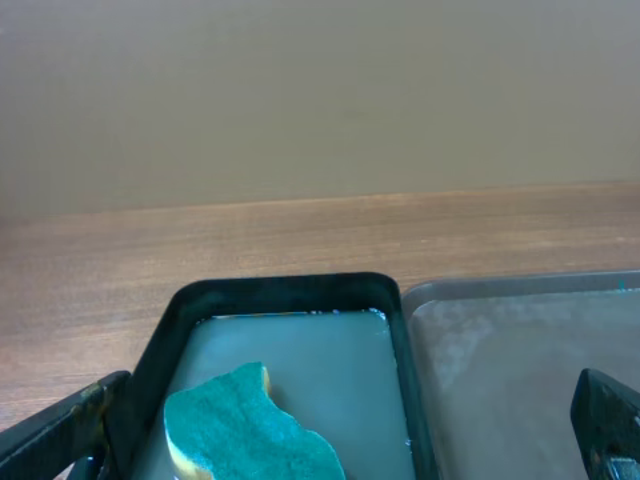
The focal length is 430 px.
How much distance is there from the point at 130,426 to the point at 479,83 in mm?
573

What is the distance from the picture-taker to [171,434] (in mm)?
256

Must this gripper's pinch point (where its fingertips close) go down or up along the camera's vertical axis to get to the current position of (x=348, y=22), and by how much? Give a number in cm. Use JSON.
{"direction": "up", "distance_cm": 29.6}

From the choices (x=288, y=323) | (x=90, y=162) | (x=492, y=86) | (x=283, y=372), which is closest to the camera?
(x=283, y=372)

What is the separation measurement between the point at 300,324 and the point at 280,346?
0.094 ft

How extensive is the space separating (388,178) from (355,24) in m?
0.20

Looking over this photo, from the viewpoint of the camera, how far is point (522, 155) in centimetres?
59.7

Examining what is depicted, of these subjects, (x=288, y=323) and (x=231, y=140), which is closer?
(x=288, y=323)

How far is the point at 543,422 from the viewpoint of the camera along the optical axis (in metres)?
0.27

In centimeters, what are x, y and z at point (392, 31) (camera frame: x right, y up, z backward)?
(8.9, 25.5, -52.0)

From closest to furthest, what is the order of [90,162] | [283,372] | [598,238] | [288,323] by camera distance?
[283,372]
[288,323]
[598,238]
[90,162]

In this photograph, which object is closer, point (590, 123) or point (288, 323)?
point (288, 323)

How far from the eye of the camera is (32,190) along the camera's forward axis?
0.63m

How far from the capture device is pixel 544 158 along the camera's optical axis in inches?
23.57

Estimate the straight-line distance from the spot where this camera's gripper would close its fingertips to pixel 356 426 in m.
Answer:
0.21

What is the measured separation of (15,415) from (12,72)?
1.401ft

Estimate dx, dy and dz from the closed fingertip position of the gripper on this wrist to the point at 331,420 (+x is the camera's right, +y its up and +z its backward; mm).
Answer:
(1, -87, -193)

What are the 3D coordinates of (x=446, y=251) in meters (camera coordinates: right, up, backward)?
(0.141, -0.013, -0.471)

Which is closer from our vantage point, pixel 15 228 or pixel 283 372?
pixel 283 372

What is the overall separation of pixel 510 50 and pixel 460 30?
71 mm

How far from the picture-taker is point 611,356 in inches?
12.32

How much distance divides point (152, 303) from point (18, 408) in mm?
132

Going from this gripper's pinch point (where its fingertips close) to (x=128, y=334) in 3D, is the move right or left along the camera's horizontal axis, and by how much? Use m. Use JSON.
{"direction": "left", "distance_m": 0.175}

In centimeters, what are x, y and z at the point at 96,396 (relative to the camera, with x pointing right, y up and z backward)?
(-4.2, -2.9, -8.4)

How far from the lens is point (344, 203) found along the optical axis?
1.974 ft

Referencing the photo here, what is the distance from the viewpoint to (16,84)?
1.833ft

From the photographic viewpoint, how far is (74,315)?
42.7 centimetres
